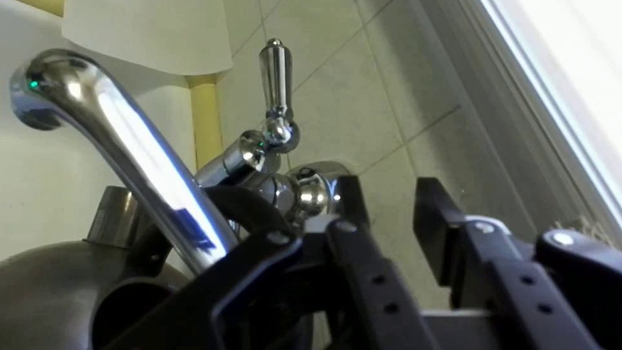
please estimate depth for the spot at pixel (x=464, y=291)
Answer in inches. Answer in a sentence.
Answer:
I'd say 5.0 inches.
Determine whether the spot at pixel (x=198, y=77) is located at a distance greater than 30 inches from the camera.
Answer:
Nope
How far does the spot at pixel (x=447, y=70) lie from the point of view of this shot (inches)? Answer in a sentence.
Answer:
The depth is 10.3 inches.
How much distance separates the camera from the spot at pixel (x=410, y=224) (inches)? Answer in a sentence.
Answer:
The spot at pixel (x=410, y=224) sits about 11.3 inches away.
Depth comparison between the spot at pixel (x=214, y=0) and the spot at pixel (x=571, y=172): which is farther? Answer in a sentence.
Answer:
The spot at pixel (x=214, y=0), it's more distant.
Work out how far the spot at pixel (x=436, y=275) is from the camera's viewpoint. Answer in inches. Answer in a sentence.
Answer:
It's 5.8 inches away.
